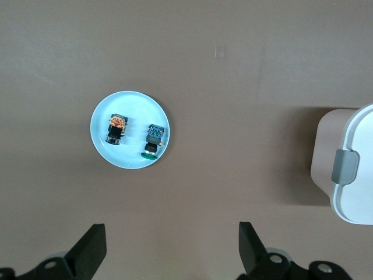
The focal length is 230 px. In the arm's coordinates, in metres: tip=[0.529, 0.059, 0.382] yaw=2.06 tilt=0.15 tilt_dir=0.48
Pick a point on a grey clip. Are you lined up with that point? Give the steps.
Grey clip: at (343, 166)
Going straight down, the gripper lands at: (184, 130)
Offset right in the picture ≈ 0.294 m
Offset up in the picture ≈ -0.044 m
Picture right, in the arm's axes = (cos(yaw), sin(yaw)) = (cos(2.06), sin(2.06)) = (-0.470, 0.883)
Picture up, in the arm's axes = (-sin(yaw), cos(yaw)) = (-0.883, -0.470)
Move = offset right * picture right + offset up * picture up = 0.294 * (-0.470, 0.883) + (-0.044) * (-0.883, -0.470) = (-0.099, 0.280) m
New position = tip + move = (0.529, 0.059) + (-0.099, 0.280) = (0.430, 0.339) m
Length of the move = sqrt((-0.099)^2 + 0.280^2) = 0.297 m
Lined up (within 0.02 m)? 0.297 >= 0.02, so no
